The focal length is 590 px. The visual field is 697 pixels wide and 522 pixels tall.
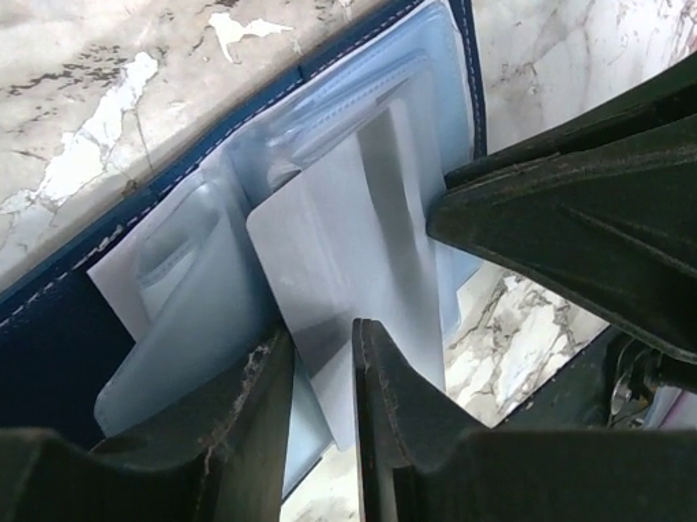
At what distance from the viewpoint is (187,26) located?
11.4 cm

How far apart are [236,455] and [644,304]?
0.411 ft

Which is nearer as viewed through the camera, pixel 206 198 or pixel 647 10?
pixel 206 198

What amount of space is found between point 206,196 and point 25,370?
0.048 m

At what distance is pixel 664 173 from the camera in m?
0.137

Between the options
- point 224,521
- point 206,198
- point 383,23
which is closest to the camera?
point 224,521

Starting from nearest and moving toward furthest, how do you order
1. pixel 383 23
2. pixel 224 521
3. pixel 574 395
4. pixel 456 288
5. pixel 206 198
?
pixel 224 521 → pixel 206 198 → pixel 383 23 → pixel 456 288 → pixel 574 395

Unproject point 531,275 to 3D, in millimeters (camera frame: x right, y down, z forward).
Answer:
(51, 4, 163)

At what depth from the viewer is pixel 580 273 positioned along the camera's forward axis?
6.33 inches

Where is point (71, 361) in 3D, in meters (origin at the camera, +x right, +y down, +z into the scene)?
(-0.053, 0.019, 0.113)

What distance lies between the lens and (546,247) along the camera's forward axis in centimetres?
15.9

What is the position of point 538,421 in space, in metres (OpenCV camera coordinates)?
(0.100, 0.085, 0.311)

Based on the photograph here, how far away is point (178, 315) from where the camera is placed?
0.128m

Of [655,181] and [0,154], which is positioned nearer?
[0,154]

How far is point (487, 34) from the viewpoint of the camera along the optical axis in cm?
18.6

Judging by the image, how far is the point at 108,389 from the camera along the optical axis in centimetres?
12.1

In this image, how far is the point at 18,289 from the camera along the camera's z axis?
0.103m

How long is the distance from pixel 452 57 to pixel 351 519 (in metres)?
0.155

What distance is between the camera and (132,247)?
0.116 metres

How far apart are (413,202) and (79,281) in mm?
89

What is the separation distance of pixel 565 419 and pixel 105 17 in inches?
12.64

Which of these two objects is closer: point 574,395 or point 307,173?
point 307,173

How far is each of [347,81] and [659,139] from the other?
0.241ft
